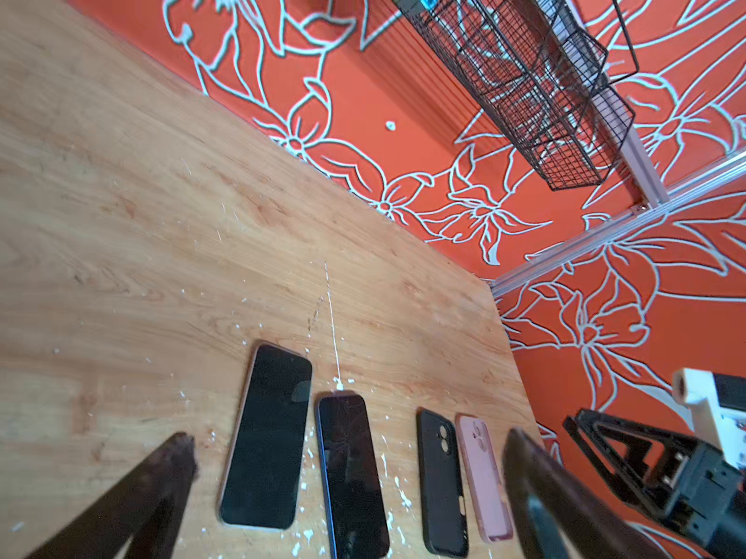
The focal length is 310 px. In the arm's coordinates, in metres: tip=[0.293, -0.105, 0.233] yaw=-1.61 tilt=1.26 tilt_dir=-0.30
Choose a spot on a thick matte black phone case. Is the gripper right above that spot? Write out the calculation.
Thick matte black phone case: at (446, 540)
Spot straight below the gripper: (147, 512)
Offset right in the image ≈ 0.334 m
Offset up in the image ≈ -0.014 m
Image right, in the arm's axes = (cos(yaw), sin(yaw)) = (cos(-1.61), sin(-1.61)) = (-0.039, -0.999)
Image up, in the arm's axes = (-sin(yaw), cos(yaw)) = (0.999, -0.039)
Move = offset right × image right + offset up × image up = 0.334 × (-0.039, -0.999) + (-0.014) × (0.999, -0.039) = (-0.027, -0.333) m
Target = tip + move = (0.293, -0.105) + (-0.027, -0.333) = (0.266, -0.438) m
Distance to move = √((-0.027)² + (-0.333)²) = 0.334 m
Lined up (within 0.02 m)? 0.334 ≥ 0.02, so no
